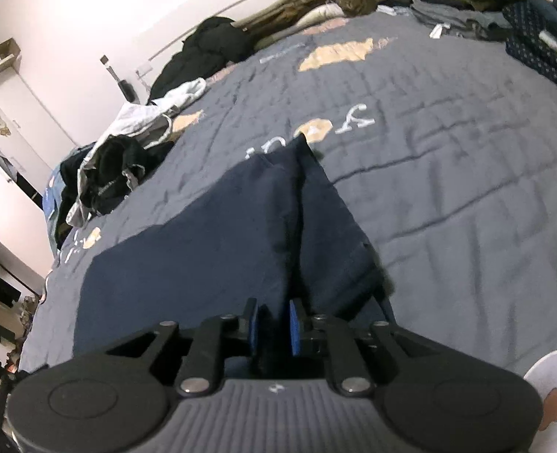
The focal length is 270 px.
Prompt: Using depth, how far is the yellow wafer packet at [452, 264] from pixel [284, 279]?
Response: Not found.

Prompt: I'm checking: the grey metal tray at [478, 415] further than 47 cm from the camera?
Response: No grey metal tray visible.

